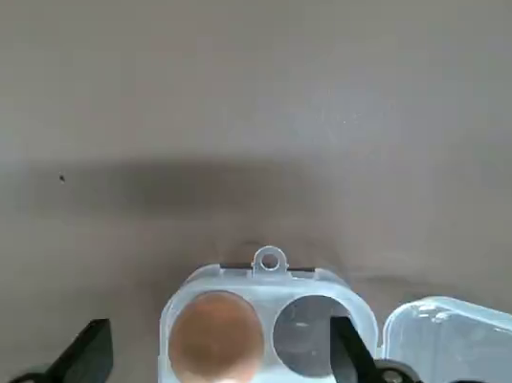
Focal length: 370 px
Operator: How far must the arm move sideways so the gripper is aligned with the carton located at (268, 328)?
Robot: 2.0 centimeters to the right
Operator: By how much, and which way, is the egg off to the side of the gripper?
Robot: 0.4 centimeters to the left
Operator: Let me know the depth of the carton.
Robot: approximately 17.9 centimeters
